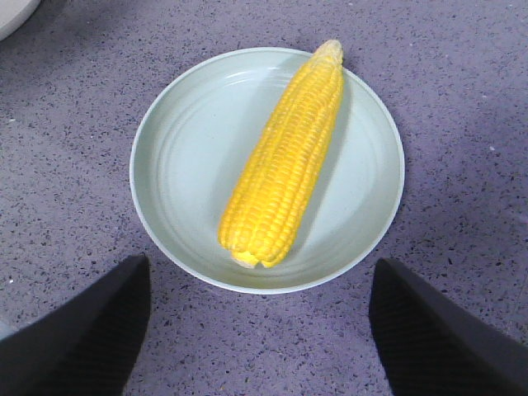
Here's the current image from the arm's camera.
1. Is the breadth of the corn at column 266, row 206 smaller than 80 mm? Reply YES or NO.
YES
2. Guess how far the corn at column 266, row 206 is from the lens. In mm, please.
256 mm
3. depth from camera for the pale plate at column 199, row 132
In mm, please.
324 mm
